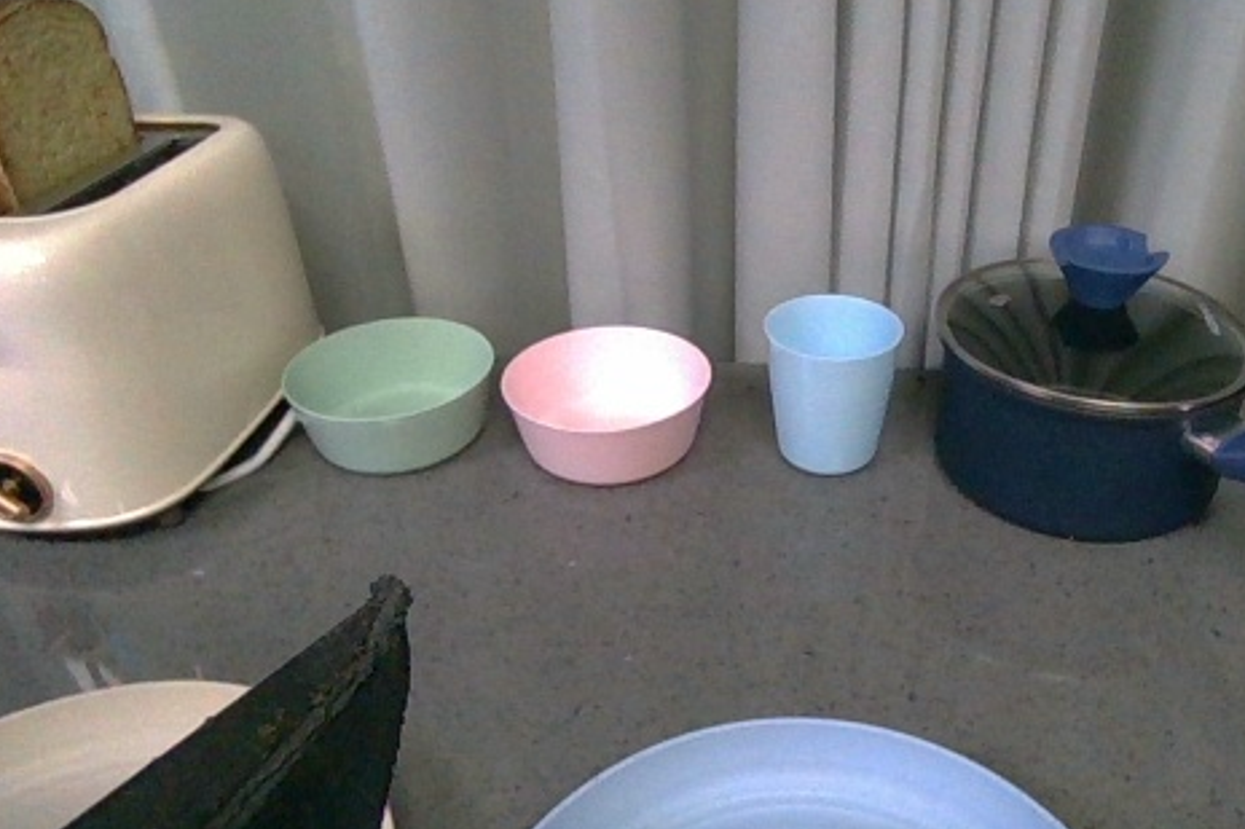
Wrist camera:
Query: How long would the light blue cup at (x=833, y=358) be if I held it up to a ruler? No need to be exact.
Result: Roughly 10 cm.
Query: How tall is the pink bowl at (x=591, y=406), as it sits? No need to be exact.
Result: Roughly 4 cm.
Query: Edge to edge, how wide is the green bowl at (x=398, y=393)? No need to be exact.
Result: Roughly 11 cm.
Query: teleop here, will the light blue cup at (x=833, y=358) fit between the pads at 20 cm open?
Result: Yes.
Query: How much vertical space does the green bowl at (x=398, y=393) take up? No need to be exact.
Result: Roughly 4 cm.
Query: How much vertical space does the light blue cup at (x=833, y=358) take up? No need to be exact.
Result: Roughly 8 cm.
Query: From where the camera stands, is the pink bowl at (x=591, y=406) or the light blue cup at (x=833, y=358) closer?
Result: The light blue cup.
